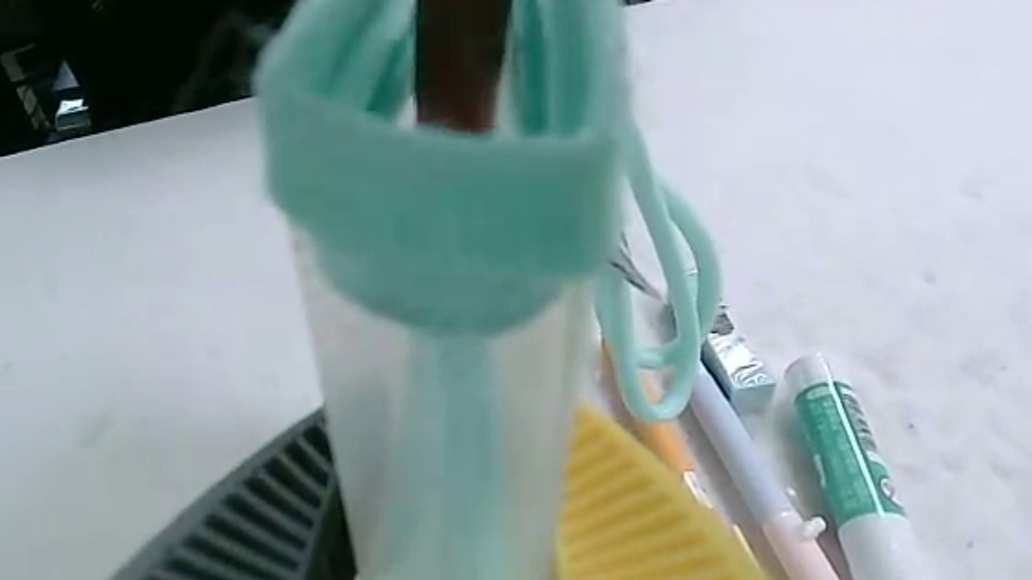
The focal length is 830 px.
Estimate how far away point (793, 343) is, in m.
0.31
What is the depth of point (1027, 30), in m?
0.47
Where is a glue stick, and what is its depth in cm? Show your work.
Position in the image: (891, 573)
Opposite edges: (826, 494), (887, 473)
Apparent size = √((887 − 826)² + (494 − 473)²) = 65 px
Actual size ≈ 1.8 cm
Distance from the camera = focal length × actual size / apparent size = 830 × 1.8 / 65 = 23.0 cm
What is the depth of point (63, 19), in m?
0.56
